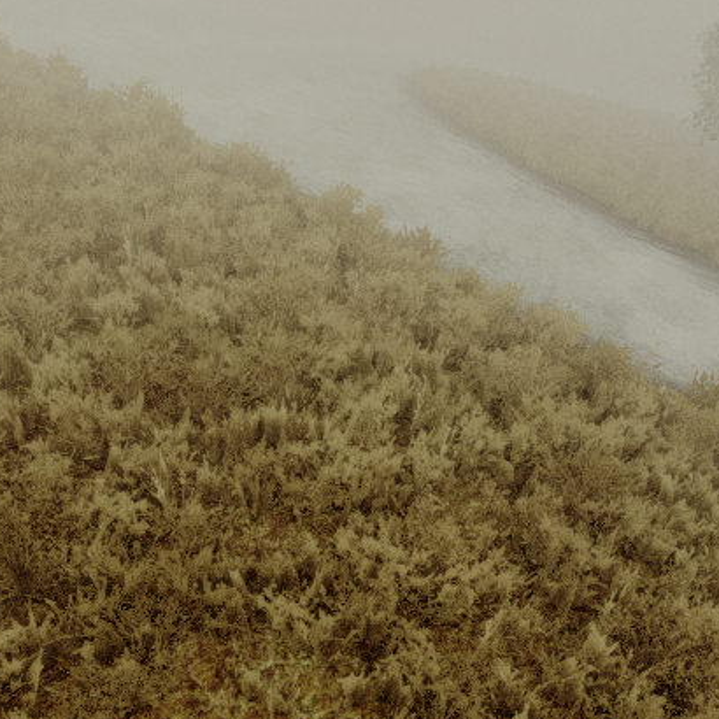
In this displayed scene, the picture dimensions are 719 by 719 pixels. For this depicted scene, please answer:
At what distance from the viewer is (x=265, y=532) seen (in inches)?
154

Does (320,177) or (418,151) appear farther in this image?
(418,151)

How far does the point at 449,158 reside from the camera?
49.5 feet

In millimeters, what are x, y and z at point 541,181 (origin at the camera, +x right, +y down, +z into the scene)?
(4842, -4566, 15030)

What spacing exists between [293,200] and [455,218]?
3889mm

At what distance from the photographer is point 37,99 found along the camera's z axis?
914 cm

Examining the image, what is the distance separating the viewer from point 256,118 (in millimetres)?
14311

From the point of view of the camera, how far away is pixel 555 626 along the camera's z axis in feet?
11.5

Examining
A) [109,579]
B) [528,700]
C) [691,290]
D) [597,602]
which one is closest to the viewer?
[528,700]

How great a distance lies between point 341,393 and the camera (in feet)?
15.9

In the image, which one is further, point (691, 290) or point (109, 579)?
point (691, 290)

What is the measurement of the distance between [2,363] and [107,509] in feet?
6.35

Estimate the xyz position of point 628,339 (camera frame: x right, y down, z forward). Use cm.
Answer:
(405, -28, 810)

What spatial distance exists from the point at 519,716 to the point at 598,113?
29404mm

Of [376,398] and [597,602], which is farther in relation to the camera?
[376,398]

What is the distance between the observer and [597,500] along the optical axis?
4360 millimetres

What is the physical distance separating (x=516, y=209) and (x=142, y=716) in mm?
12066

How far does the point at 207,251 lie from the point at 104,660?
4.70m

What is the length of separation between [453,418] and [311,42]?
26.1 meters

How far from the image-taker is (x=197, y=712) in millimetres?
2795

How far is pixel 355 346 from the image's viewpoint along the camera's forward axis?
5.36 metres

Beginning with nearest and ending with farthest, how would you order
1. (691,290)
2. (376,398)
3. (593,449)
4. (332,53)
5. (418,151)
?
(376,398)
(593,449)
(691,290)
(418,151)
(332,53)
